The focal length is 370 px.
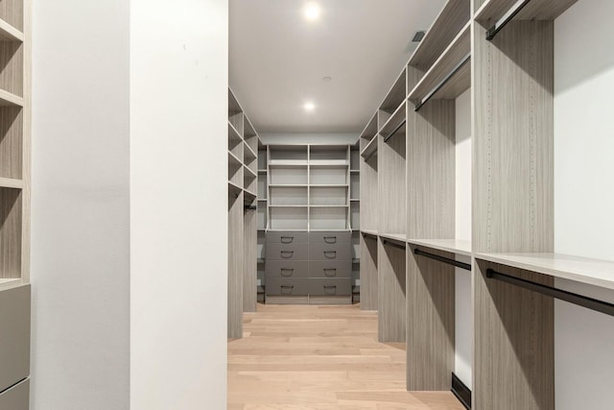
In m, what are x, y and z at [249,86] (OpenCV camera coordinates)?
(-0.56, -1.16, 3.63)

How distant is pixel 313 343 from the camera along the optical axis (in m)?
3.29

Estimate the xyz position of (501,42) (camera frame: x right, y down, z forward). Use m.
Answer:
(0.76, -0.63, 1.44)

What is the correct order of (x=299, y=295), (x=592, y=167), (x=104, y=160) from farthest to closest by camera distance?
(x=299, y=295) > (x=592, y=167) > (x=104, y=160)

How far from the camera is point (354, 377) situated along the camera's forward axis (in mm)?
2555

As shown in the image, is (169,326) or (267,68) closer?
(169,326)

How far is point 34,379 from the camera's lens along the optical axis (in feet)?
2.38

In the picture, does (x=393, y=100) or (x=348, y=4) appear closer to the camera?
(x=348, y=4)

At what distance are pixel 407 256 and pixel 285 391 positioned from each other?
1.16 meters

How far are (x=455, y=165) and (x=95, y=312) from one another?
222cm

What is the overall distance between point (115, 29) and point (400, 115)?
237cm

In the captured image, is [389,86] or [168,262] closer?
[168,262]

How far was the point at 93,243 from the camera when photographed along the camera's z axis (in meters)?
0.71

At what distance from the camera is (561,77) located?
1378 millimetres

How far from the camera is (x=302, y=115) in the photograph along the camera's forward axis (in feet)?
15.2

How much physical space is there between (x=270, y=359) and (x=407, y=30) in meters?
2.64

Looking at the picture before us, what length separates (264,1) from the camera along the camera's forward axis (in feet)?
7.30

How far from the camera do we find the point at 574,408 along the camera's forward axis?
1317 millimetres

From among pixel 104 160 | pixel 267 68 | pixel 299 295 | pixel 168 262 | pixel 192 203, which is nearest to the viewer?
pixel 104 160

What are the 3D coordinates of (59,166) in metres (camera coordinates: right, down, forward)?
(-0.49, -0.08, 0.73)

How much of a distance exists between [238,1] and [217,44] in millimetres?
1199

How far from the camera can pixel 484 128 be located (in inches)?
56.3

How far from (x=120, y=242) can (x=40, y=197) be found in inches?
7.6
